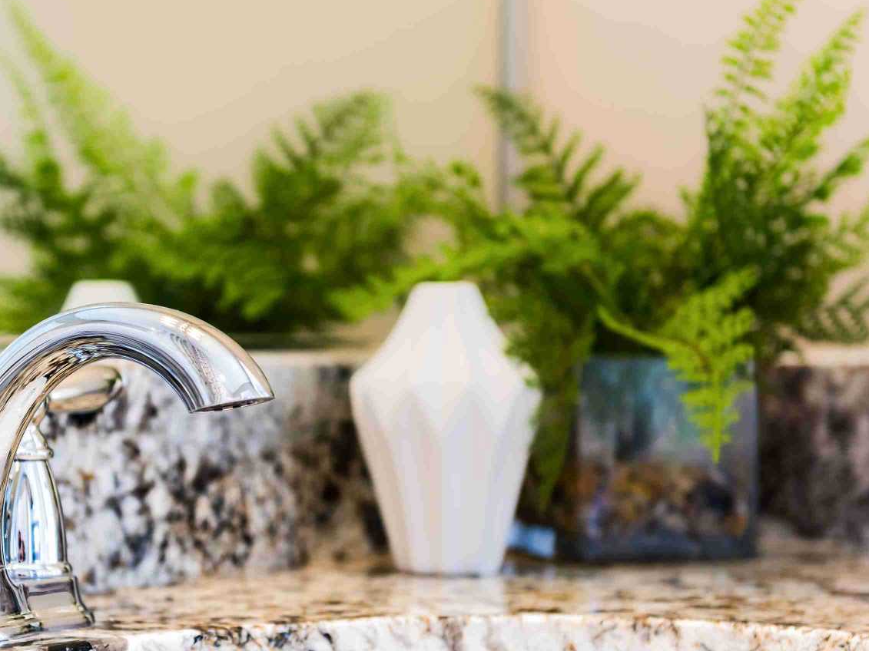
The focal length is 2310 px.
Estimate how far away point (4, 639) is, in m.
0.880
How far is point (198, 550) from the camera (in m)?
1.052
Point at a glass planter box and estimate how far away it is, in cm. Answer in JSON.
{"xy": [652, 473], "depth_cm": 110.8}
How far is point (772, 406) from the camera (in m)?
1.187
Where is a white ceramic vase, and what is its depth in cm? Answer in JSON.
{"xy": [445, 433], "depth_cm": 105.2}
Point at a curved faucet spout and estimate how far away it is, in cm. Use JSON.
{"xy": [24, 396], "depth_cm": 87.9}
